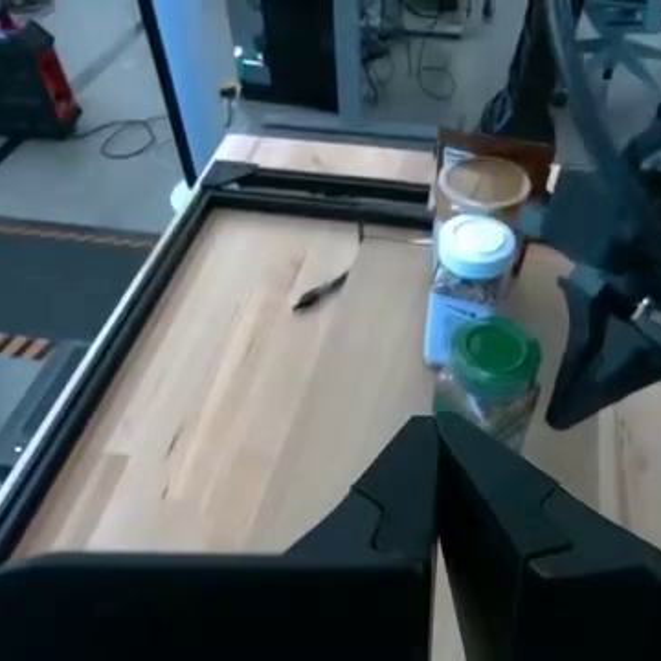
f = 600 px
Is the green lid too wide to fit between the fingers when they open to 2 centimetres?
Yes
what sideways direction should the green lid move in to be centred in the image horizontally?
left
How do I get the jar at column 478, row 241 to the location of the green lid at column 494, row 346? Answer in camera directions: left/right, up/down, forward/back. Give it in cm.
0.1 right, 5.9 down and 4.7 back
